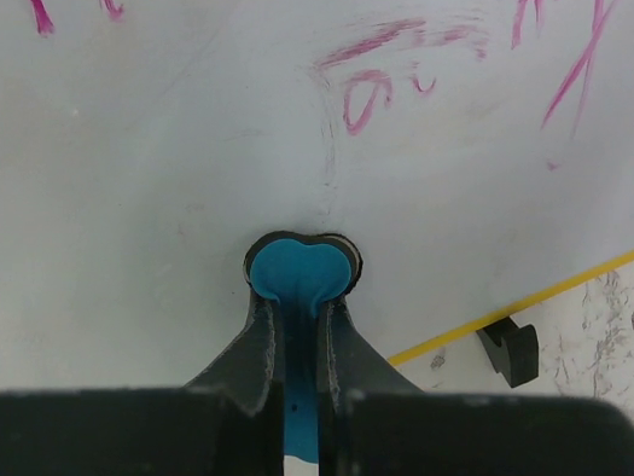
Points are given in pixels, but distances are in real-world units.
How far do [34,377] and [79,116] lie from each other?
0.294 ft

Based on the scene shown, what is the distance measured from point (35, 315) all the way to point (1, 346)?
0.015 metres

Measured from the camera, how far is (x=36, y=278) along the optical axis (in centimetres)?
14.7

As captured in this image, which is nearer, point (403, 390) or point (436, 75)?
point (403, 390)

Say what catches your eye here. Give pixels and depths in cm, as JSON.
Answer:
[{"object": "whiteboard", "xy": [168, 125], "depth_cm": 13.8}]

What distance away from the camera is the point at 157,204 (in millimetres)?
145

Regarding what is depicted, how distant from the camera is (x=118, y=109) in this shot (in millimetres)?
135

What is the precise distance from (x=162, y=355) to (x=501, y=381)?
0.152 metres

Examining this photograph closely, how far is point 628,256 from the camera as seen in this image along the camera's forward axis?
211mm

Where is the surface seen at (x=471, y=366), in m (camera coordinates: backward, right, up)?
(-0.218, 0.071, -0.059)

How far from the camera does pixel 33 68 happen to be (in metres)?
0.128

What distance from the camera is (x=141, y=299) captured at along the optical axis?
15.6 centimetres

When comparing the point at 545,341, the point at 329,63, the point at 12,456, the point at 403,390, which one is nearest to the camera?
the point at 12,456

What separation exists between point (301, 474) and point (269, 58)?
166mm

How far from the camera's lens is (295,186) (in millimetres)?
149

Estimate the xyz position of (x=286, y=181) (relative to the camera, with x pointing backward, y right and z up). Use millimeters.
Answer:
(-148, -9, 18)

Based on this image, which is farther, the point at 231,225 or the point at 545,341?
the point at 545,341

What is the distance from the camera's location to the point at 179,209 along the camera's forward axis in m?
0.147
